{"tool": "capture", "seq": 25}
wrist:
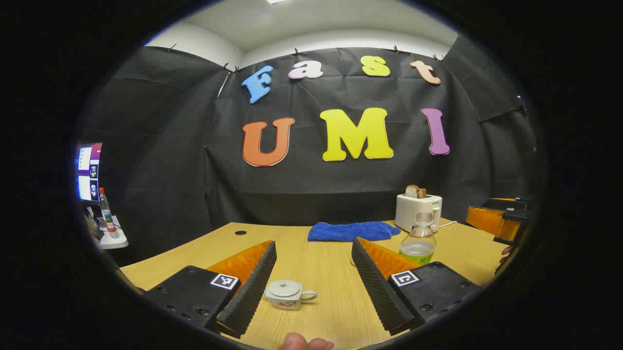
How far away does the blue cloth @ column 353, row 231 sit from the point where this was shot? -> 0.548 meters
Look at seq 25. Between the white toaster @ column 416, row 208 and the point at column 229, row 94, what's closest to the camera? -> the white toaster @ column 416, row 208
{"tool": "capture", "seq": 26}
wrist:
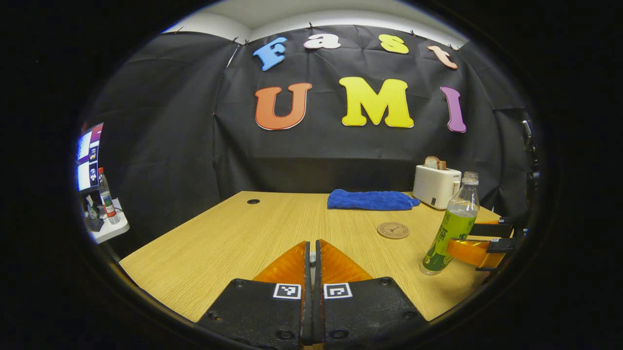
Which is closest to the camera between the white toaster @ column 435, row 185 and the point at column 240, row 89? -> the white toaster @ column 435, row 185
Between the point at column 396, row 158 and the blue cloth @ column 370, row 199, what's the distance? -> 0.259 meters
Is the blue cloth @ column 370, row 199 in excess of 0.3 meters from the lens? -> yes
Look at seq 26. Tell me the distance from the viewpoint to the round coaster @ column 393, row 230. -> 0.332 meters
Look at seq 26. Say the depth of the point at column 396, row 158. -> 0.606 meters
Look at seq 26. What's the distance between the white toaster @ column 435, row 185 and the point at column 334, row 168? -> 0.430 meters
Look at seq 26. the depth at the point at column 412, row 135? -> 0.567 meters
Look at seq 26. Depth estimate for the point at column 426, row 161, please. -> 0.502 meters
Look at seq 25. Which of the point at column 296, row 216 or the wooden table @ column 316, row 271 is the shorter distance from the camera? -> the wooden table @ column 316, row 271
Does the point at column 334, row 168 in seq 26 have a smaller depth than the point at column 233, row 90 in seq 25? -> yes
